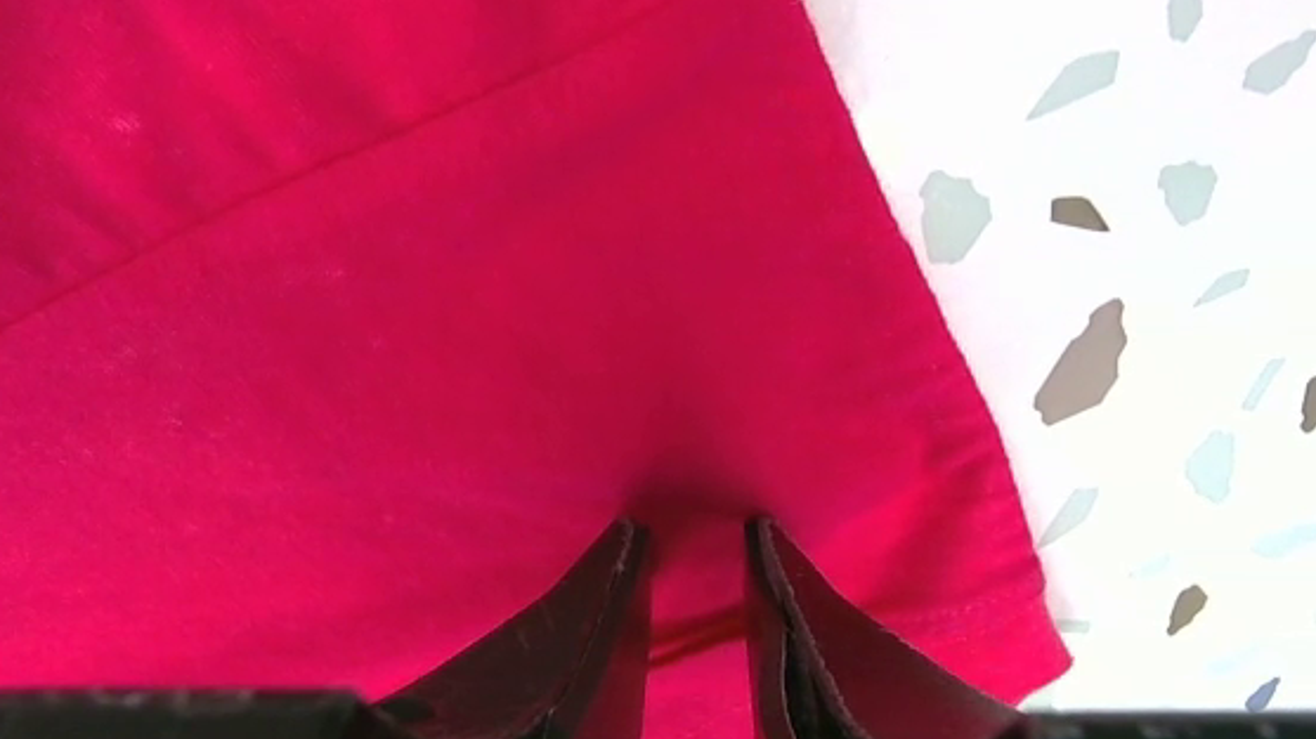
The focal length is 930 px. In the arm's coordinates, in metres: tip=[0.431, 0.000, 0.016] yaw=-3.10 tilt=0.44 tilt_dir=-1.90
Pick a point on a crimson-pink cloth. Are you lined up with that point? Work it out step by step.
Crimson-pink cloth: at (407, 216)
Going straight down, the gripper lands at: (690, 528)
Offset right in the image ≈ -0.037 m
Offset up in the image ≈ 0.054 m
Image right, in the arm's axes = (cos(yaw), sin(yaw)) = (cos(-3.10), sin(-3.10)) = (-0.999, -0.042)
Image up, in the arm's axes = (-sin(yaw), cos(yaw)) = (0.042, -0.999)
Move = offset right × image right + offset up × image up = -0.037 × (-0.999, -0.042) + 0.054 × (0.042, -0.999) = (0.039, -0.052) m
New position = tip + move = (0.431, 0.000) + (0.039, -0.052) = (0.470, -0.052) m
Distance to move = √(0.039² + (-0.052)²) = 0.065 m
Lined up (within 0.02 m)? 0.065 ≥ 0.02, so no
